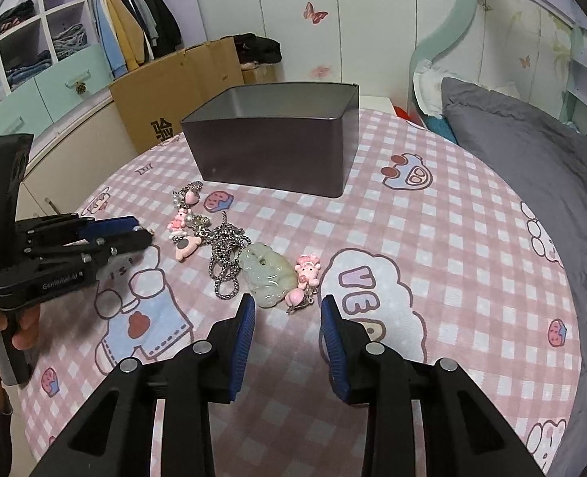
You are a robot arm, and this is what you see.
Find the distance between point (x=360, y=283) and the camera. Use cm.
Answer:
14.3 cm
Find the distance between point (x=429, y=160) and the camera. Use cm.
Answer:
21.8 cm
Find the distance between point (x=376, y=238) and the camera. Use cm.
Answer:
16.3 cm
Find the distance between point (x=410, y=55) and the camera. Use cm.
Answer:
91.3 cm
Find the distance between point (x=372, y=177) and the camera. Use cm.
Answer:
20.5 cm
Find the distance between point (x=310, y=442) and the camera. Use cm.
Answer:
8.8 cm
Please estimate how far point (x=410, y=55) lies from point (x=310, y=442). Use cm.
Answer:
144.5 cm
